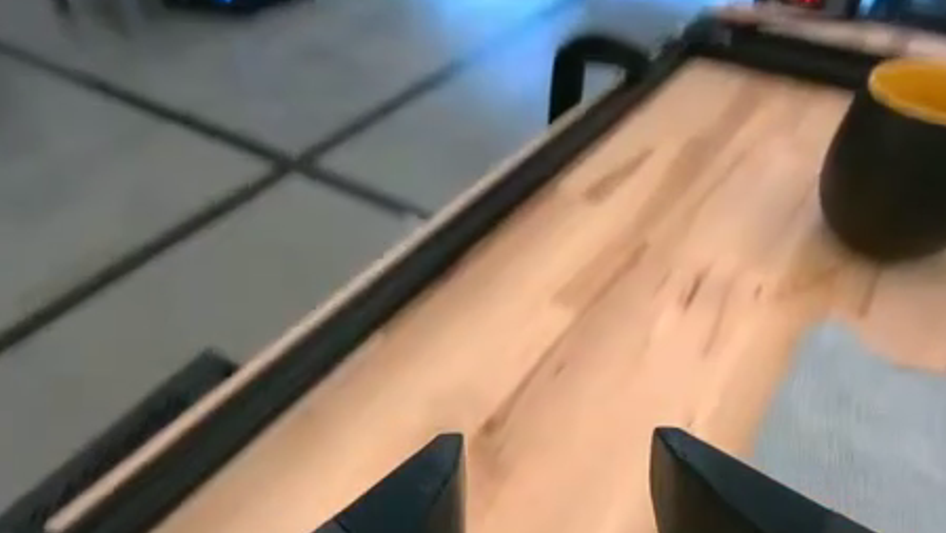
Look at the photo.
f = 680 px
Is the horizontal gap from the dark mug to the right edge bigger than half the image width?
No.

Swinging the camera left or right would put the dark mug farther from the centre of view. Which is it?
Left.

